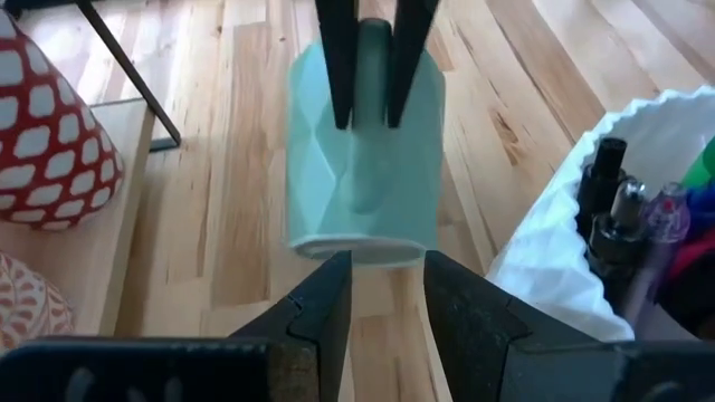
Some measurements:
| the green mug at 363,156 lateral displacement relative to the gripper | Left 9 mm |
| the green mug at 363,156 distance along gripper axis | 37 mm |
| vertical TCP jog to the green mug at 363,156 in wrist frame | Up 26 mm |
